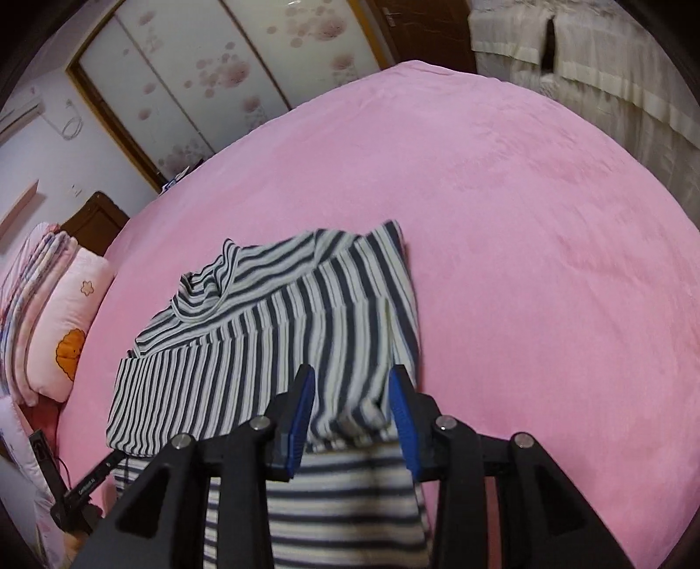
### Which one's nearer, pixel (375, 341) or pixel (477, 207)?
pixel (375, 341)

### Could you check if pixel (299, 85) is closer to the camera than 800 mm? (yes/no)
no

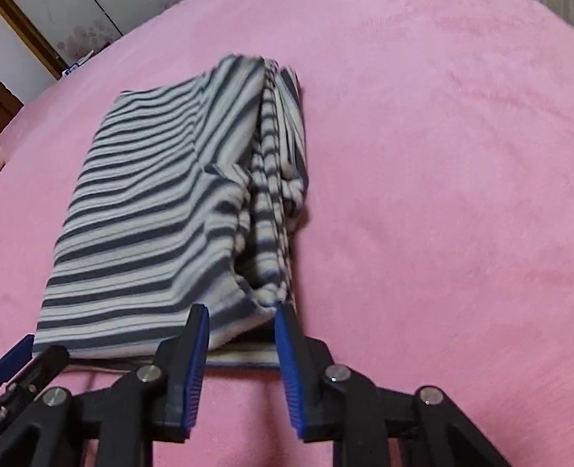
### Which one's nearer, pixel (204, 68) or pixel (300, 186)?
pixel (300, 186)

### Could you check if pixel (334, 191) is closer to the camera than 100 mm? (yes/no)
no

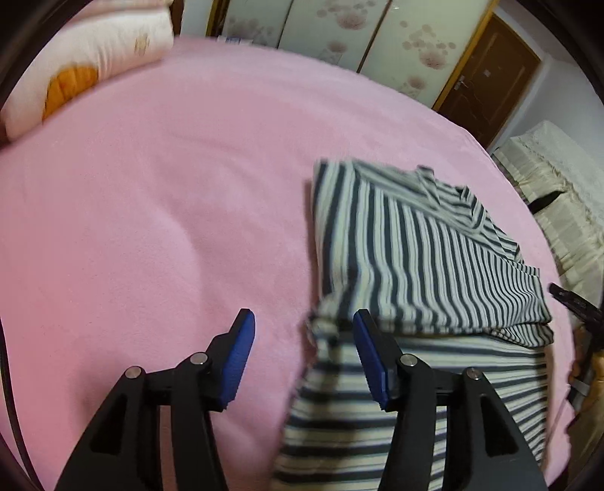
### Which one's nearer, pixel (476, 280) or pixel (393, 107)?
pixel (476, 280)

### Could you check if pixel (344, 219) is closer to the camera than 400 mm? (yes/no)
yes

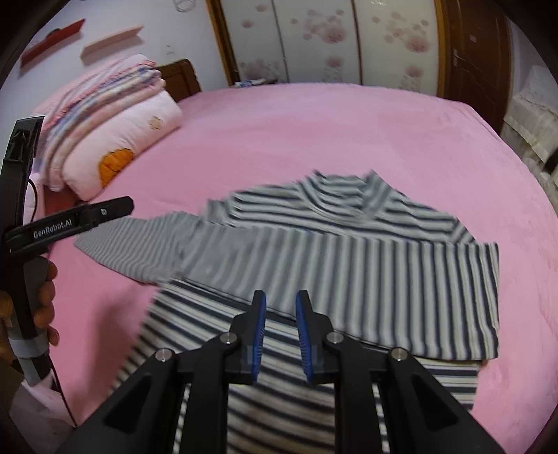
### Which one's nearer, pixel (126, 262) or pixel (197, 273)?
pixel (197, 273)

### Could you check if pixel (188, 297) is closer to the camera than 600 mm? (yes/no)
yes

